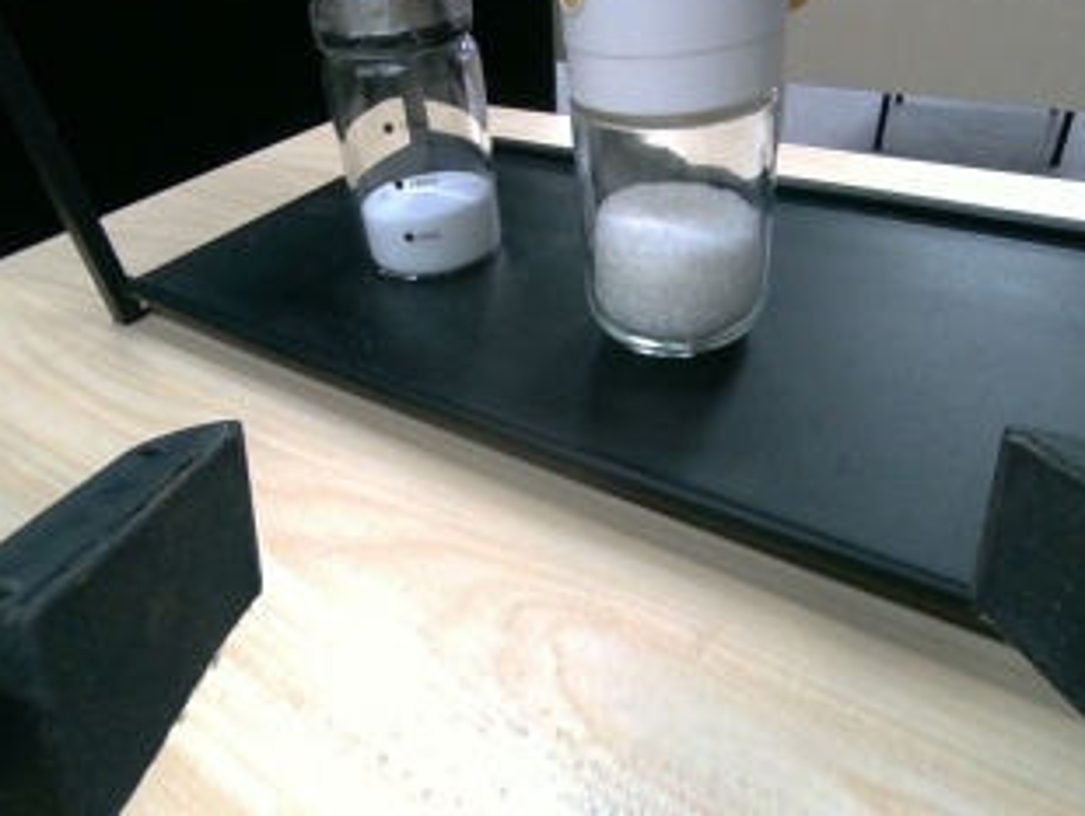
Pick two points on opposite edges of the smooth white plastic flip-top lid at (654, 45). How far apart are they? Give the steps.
True size: about 5.5 cm
Edge pixels: (568, 45), (782, 45)
Apparent size = 782 - 568 = 214 px
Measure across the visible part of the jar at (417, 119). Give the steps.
True size: about 5.4 cm
Edge pixels: (338, 133), (483, 108)
Apparent size = sqrt((483 - 338)^2 + (133 - 108)^2) = 147 px
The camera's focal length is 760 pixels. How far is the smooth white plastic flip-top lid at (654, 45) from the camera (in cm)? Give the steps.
Depth = focal length * true size / apparent size = 760 * 5.5 / 214 = 19.5 cm
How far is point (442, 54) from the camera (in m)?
0.262
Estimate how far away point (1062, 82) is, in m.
1.263
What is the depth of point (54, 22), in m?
0.701
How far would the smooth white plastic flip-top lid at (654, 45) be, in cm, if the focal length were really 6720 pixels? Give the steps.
Depth = focal length * true size / apparent size = 6720 * 5.5 / 214 = 172.7 cm
